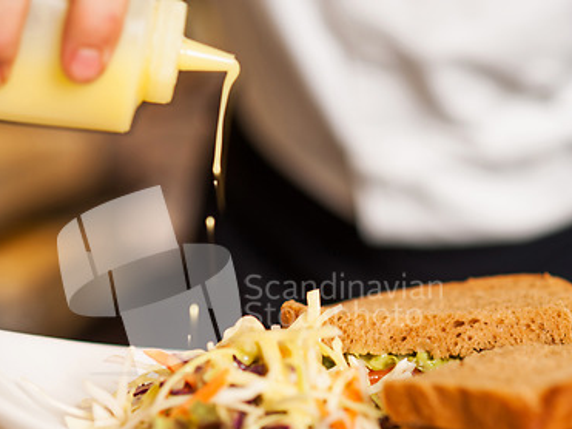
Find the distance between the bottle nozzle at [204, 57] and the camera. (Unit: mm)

395

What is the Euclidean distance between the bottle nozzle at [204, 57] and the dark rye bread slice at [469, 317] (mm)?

135

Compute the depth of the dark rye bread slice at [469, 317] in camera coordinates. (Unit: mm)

427

